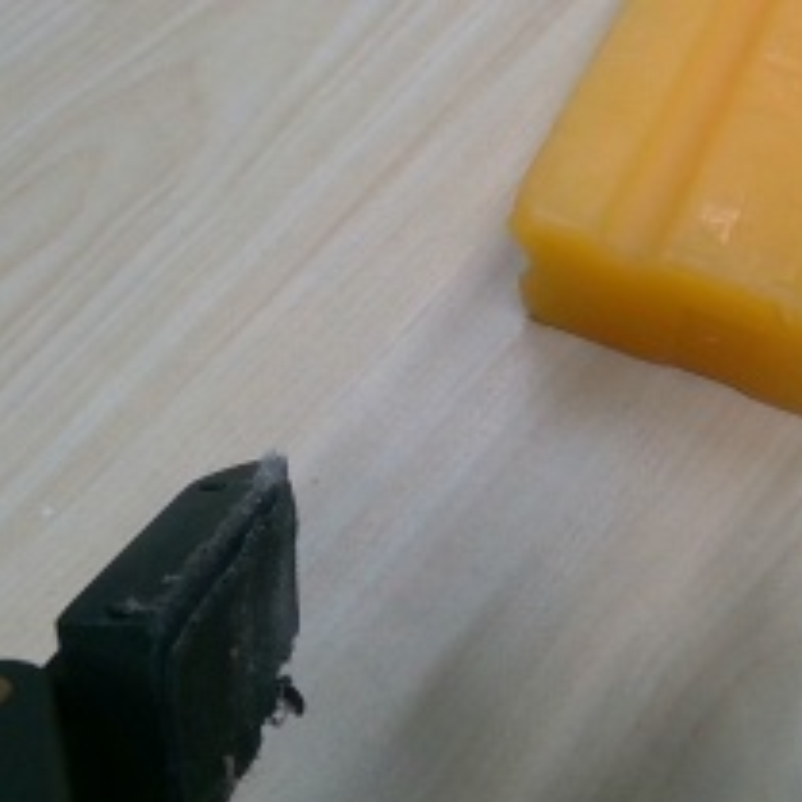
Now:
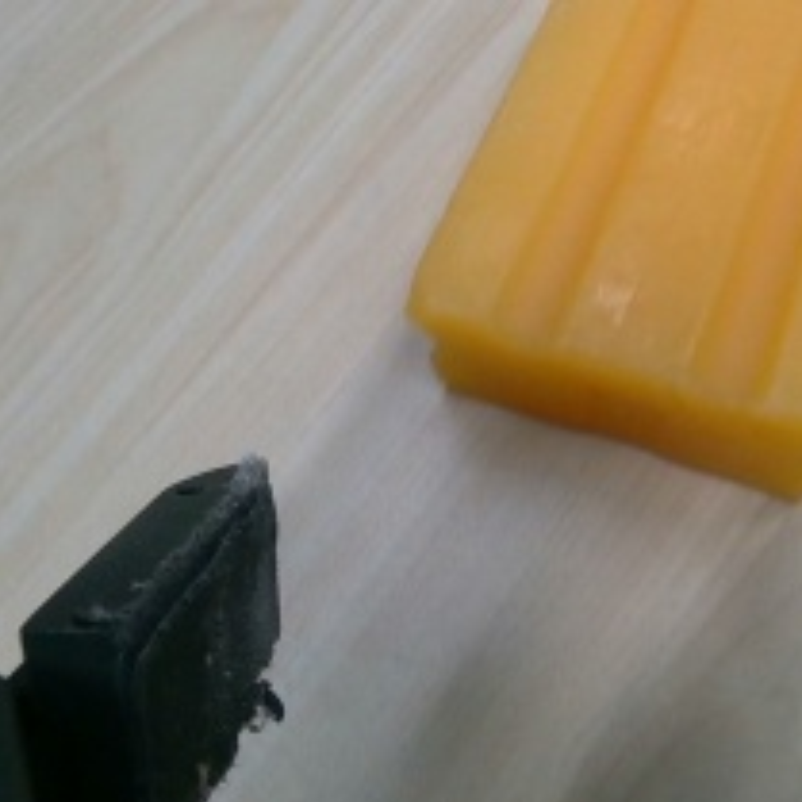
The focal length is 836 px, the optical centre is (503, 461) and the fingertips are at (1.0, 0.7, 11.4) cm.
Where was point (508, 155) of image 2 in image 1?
[615, 79]
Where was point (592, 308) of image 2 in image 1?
[698, 226]
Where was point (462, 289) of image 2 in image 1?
[567, 202]
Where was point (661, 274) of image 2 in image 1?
[766, 197]
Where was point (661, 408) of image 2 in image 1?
[759, 329]
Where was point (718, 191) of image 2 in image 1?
out of view
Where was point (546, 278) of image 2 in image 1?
[651, 196]
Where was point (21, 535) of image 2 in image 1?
[95, 436]
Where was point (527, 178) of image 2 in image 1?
[634, 102]
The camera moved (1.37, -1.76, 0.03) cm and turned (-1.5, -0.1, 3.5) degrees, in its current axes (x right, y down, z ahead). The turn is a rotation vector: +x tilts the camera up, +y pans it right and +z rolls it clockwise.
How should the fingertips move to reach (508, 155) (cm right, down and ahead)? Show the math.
Same point in image 1: (615, 79)
Lens distortion: small
Corrected for the turn = (615, 79) rotated by (1.5, 0.1, -3.5) degrees = (593, 46)
Shift in y = 46 - 155 = -109 px
Pixels from centre = 46 - 461 = -415 px
Depth = (focal length * move down - pixels from centre * move ahead) / shift = (836 * (-1.76) - (-415) * 0.03) / (-109) = (-1471.36 - (-12.45)) / (-109) = -1458.91 / (-109) = 13.4 cm
Right of the camera = (x - centre x) * depth / focal length = (508 - 503) * 13.4 / 836 = 0.1 cm
Down from the camera = (y - centre y) * depth / focal length = (155 - 461) * 13.4 / 836 = -4.9 cm
From the fingertips = (right, down, depth) - fingertips = (0.1, -4.9, 13.4) - (1.0, 0.7, 11.4) = (-0.9, -5.6, 2.0) cm
Between the fingers? no
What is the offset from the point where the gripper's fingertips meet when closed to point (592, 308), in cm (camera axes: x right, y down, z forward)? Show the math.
Same point in image 1: (698, 226)
Lens distortion: small
Corrected for the turn = (698, 226) rotated by (1.5, 0.1, -3.5) degrees = (686, 190)
Shift in y = 190 - 308 = -118 px
Pixels from centre = 190 - 461 = -271 px
Depth = (focal length * move down - pixels from centre * move ahead) / shift = (836 * (-1.76) - (-271) * 0.03) / (-118) = (-1471.36 - (-8.13)) / (-118) = -1463.23 / (-118) = 12.4 cm
Right of the camera = (x - centre x) * depth / focal length = (592 - 503) * 12.4 / 836 = 1.3 cm
Down from the camera = (y - centre y) * depth / focal length = (308 - 461) * 12.4 / 836 = -2.3 cm
From the fingertips = (right, down, depth) - fingertips = (1.3, -2.3, 12.4) - (1.0, 0.7, 11.4) = (0.3, -3.0, 1.0) cm
Between the fingers? no
